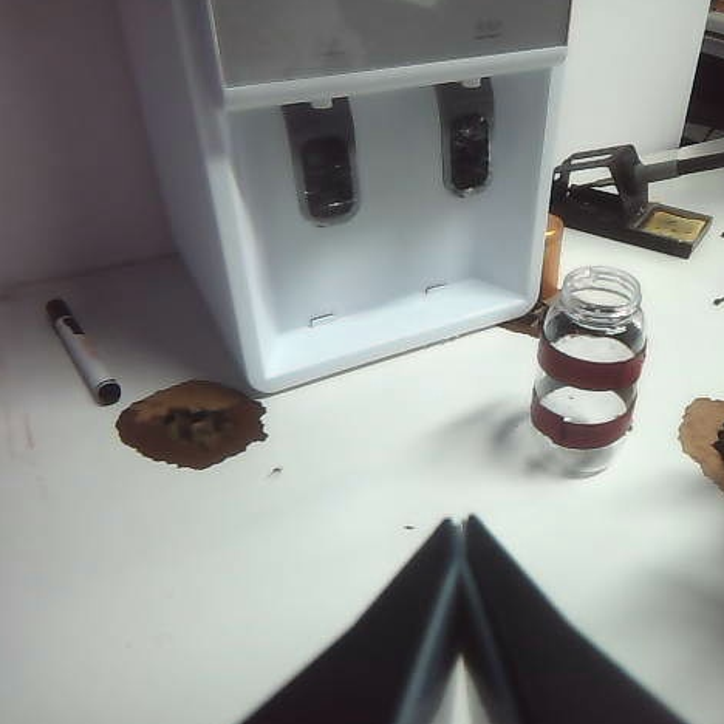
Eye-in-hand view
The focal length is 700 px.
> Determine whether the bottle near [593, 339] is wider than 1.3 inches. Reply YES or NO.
YES.
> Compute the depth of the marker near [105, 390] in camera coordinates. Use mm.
523 millimeters or so.
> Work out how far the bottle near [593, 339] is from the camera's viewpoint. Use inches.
That's 15.8 inches.
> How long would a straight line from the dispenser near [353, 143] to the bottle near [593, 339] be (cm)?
I get 20.6 centimeters.
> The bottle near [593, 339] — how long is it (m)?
0.135 meters, roughly.
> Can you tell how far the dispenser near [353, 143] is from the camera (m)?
Around 0.463 meters.
